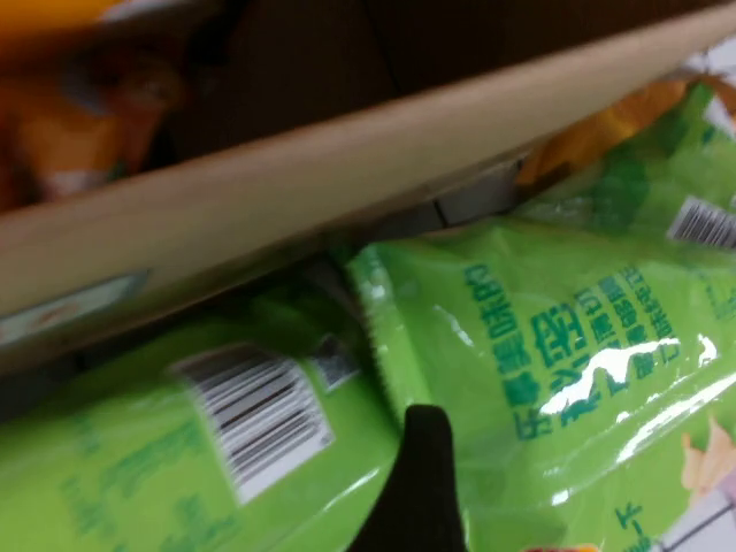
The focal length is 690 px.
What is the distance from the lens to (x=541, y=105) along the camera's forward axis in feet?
0.510

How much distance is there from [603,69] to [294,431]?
114 mm

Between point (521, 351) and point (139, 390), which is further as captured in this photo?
point (521, 351)

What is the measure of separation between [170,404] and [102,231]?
7.8cm

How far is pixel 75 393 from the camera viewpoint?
0.511 feet

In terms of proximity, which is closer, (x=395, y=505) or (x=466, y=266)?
(x=395, y=505)

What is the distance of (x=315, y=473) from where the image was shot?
18.3 centimetres

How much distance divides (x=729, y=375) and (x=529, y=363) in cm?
7.8

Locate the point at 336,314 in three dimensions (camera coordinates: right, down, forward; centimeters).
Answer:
(-0.8, 0.9, 20.8)

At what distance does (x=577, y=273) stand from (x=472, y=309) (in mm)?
42

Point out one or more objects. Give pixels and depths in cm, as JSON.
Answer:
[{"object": "green bag", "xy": [575, 346], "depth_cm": 19.9}]

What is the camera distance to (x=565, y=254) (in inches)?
8.48

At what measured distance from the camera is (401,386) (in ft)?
0.597

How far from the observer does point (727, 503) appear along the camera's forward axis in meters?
0.333

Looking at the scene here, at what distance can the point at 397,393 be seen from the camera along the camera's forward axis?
0.598 ft

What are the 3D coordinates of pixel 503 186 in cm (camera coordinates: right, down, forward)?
(6.2, -4.4, 30.9)

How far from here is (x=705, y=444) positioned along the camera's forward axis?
0.221 metres

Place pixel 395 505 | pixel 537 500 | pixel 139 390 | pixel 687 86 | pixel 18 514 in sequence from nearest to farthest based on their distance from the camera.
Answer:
pixel 395 505, pixel 18 514, pixel 139 390, pixel 537 500, pixel 687 86
